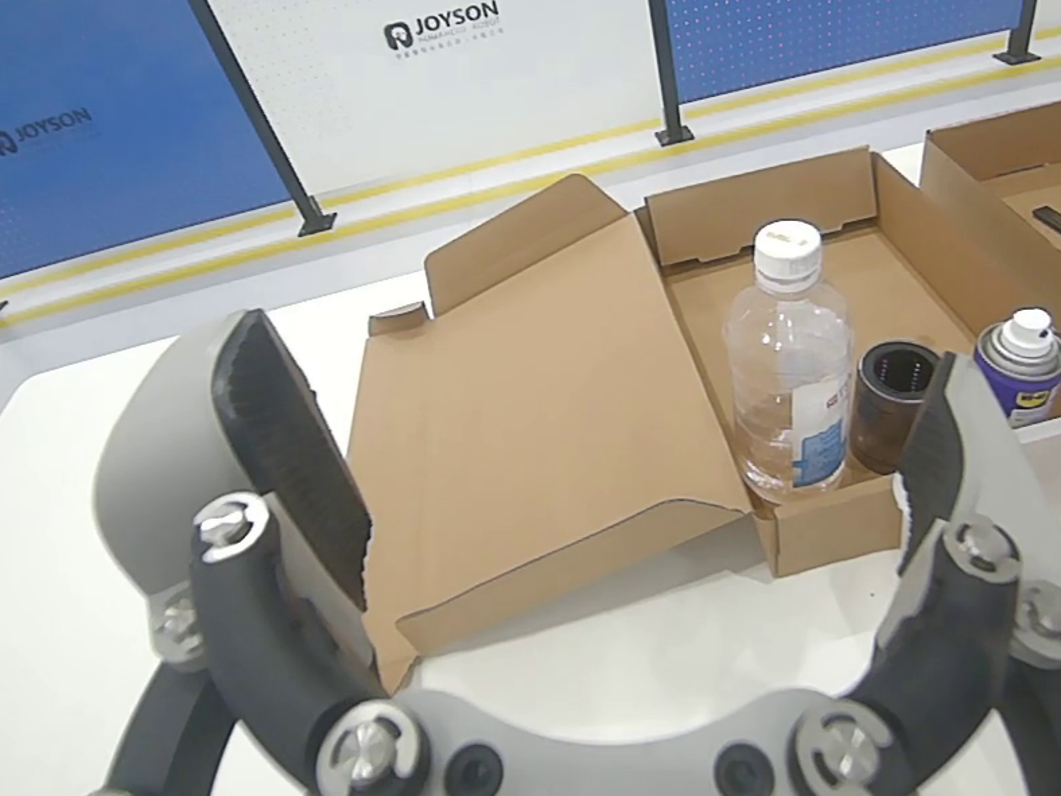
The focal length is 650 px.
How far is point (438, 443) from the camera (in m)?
0.465
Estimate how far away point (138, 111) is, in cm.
220.0
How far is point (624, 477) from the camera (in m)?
0.370
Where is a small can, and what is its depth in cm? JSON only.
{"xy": [1019, 353], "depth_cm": 32.3}
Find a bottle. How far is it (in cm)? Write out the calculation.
Pixel: (786, 329)
Edges: (732, 366), (852, 353)
Size in pixels = sqrt((852 - 732)^2 + (366 - 353)^2) = 121 px
True size ≈ 6.0 cm
Distance = focal length * true size / size in pixels = 650 * 6.0 / 121 = 32.2 cm
